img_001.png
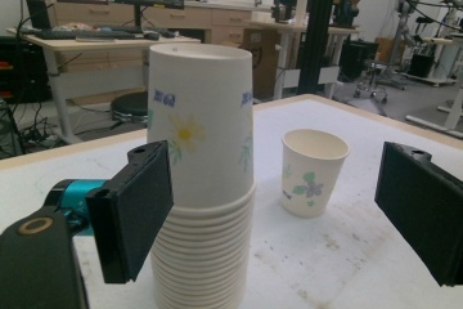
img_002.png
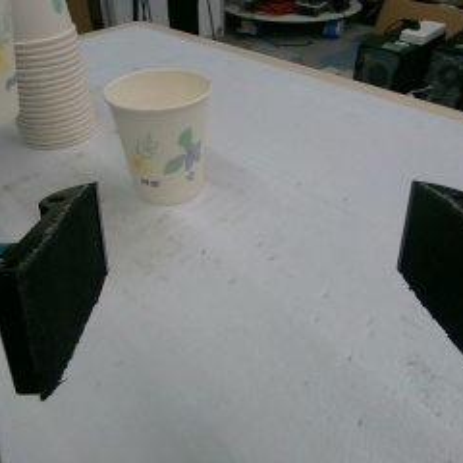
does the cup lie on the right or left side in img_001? right
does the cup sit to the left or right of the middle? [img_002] left
